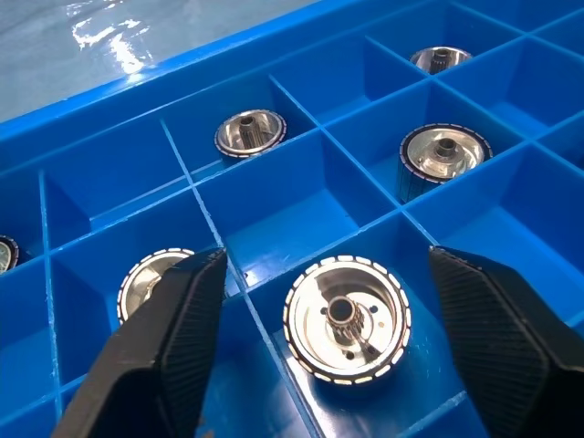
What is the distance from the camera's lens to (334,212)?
17.9cm

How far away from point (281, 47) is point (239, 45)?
22 mm

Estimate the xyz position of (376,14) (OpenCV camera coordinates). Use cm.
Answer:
(4.7, -10.9, 18.7)

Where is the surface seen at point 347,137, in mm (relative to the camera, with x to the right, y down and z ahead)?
(29, -39, 171)

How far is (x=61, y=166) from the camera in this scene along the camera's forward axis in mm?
164

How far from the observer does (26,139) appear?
0.152 meters

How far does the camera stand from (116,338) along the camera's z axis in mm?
63

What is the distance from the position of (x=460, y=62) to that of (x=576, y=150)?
0.072 metres

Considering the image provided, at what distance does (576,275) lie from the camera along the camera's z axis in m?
0.145

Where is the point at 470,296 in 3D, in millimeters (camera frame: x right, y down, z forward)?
(41, 17, 79)

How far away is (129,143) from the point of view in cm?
17.2

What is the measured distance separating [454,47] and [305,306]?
164 mm

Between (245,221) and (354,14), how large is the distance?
12.0cm

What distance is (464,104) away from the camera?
0.533 feet

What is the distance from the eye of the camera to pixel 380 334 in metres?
0.114

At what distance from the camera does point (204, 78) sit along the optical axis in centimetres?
17.1

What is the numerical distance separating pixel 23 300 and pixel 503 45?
246mm

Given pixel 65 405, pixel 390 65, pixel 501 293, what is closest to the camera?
pixel 501 293

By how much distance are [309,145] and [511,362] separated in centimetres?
11.8

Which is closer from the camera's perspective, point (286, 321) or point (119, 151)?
point (286, 321)

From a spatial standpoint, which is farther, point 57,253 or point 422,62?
point 422,62

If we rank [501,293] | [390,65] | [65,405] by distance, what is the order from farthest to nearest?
[390,65]
[65,405]
[501,293]

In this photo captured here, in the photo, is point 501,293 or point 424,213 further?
point 424,213
